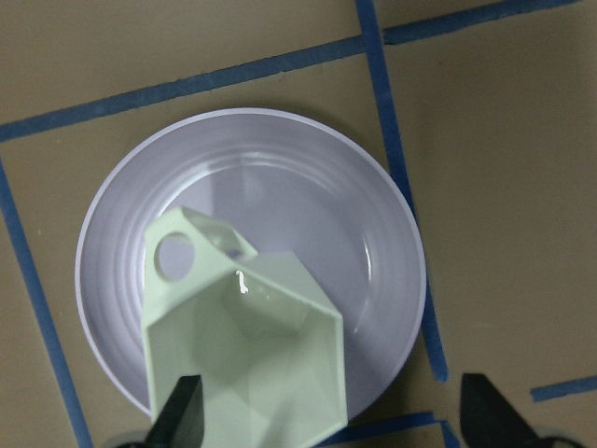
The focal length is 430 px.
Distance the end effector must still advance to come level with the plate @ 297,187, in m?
0.104
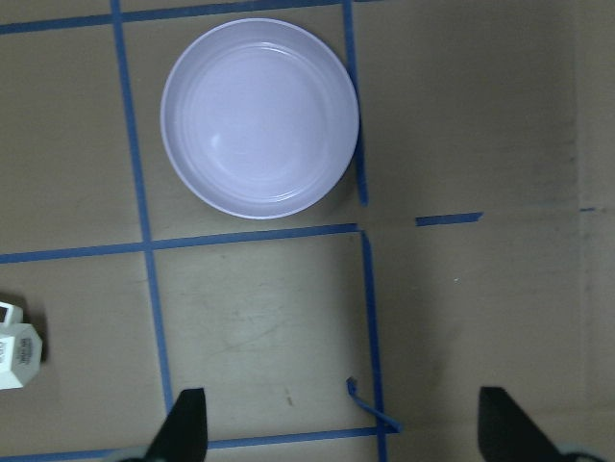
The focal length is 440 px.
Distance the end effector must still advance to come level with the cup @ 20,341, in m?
0.297
